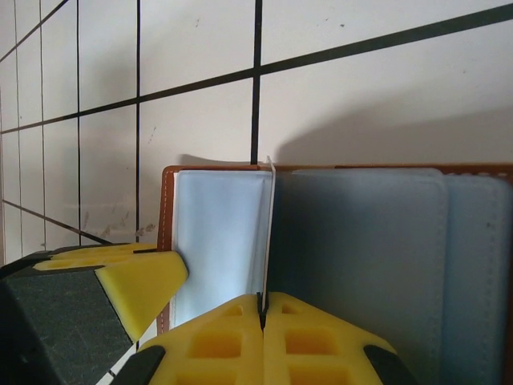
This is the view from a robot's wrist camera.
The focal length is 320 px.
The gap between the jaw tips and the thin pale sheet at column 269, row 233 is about 32mm.
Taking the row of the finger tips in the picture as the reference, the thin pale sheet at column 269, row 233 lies above it.
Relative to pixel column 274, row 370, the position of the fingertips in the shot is higher.
